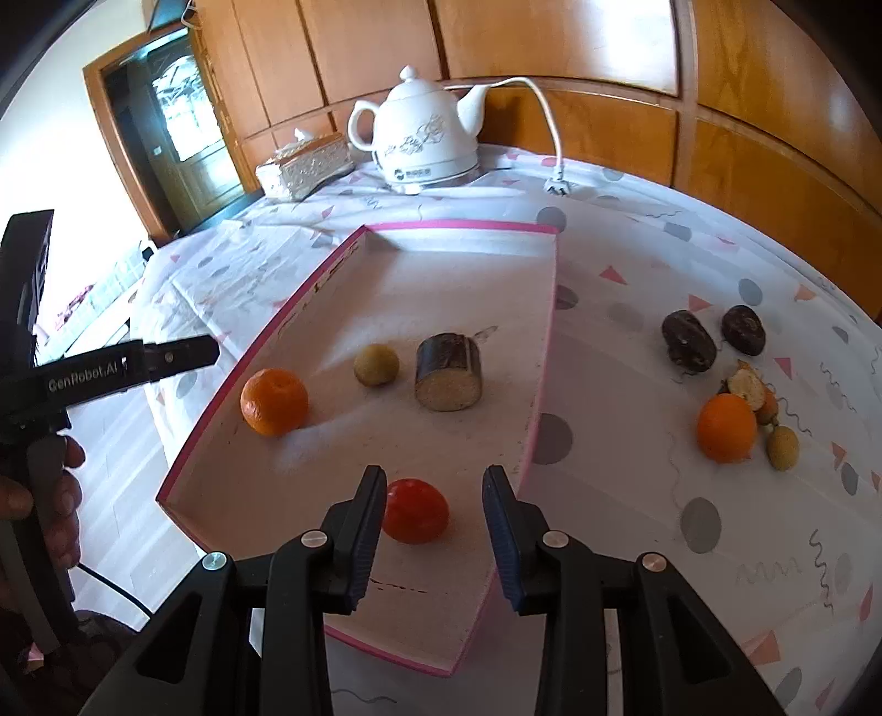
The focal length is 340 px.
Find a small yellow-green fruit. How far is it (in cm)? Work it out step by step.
Location: (376, 365)
Opposite edges: (353, 365), (399, 365)
Apparent size = 399 - 353 = 46 px
Physical size ≈ 2.7 cm
Depth = focal length * physical size / apparent size = 340 * 2.7 / 46 = 20.0 cm
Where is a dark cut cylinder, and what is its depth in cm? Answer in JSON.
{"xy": [448, 373], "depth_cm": 16.3}
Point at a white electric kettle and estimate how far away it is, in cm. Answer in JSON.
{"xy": [422, 144], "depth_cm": 36.8}
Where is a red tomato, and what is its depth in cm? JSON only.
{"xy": [415, 510], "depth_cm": 13.3}
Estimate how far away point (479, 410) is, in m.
0.18
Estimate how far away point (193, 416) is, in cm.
22.5
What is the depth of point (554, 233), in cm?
24.6
